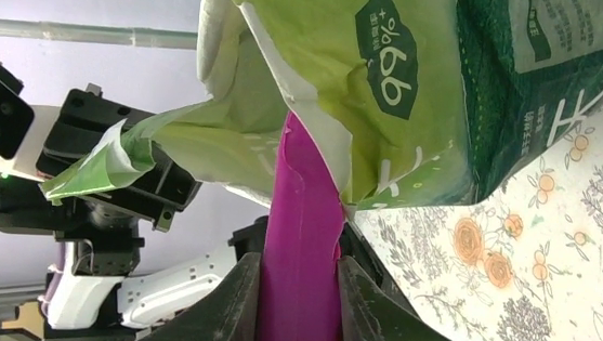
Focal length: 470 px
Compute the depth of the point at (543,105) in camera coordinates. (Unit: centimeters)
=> 18.3 centimeters
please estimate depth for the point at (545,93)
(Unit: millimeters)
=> 182 millimeters
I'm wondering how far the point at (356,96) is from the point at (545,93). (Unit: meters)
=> 0.087 meters
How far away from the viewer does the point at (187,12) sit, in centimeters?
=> 74.0 centimeters
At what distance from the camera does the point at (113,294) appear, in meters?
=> 0.621 meters
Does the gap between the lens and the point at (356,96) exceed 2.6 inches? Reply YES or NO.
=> YES
